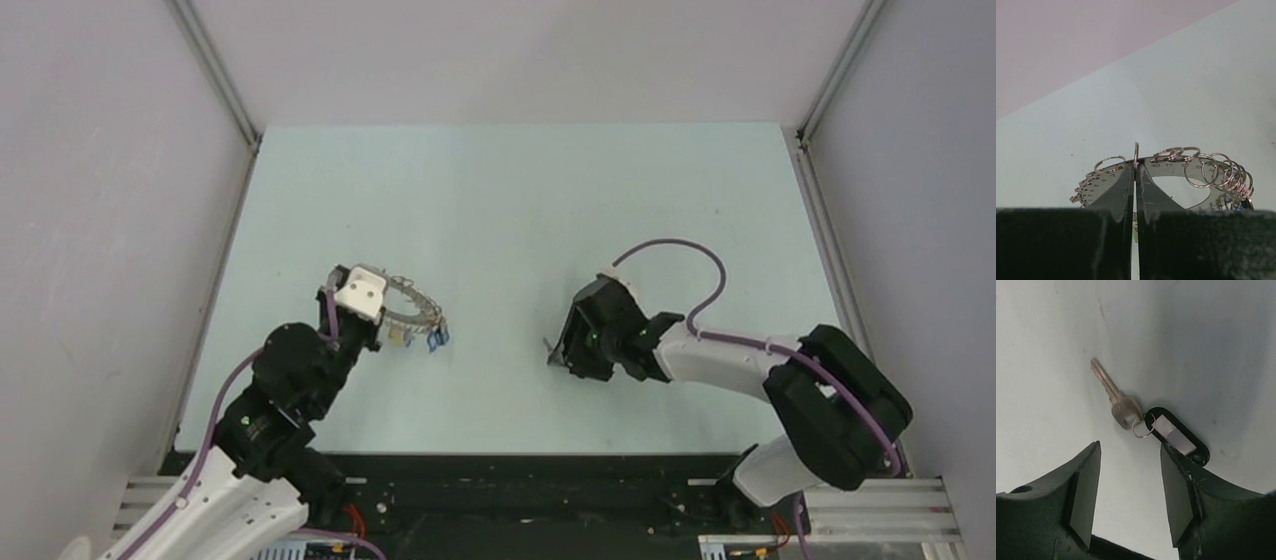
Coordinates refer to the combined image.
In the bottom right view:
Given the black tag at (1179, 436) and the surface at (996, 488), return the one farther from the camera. surface at (996, 488)
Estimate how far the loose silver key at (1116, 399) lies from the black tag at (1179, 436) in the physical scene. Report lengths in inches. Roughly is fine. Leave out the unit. 2
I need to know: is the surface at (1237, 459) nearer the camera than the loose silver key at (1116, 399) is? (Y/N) Y
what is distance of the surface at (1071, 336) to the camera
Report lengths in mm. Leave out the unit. 151
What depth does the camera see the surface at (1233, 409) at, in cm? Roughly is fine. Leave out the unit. 12
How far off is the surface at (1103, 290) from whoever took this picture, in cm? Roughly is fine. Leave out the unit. 13
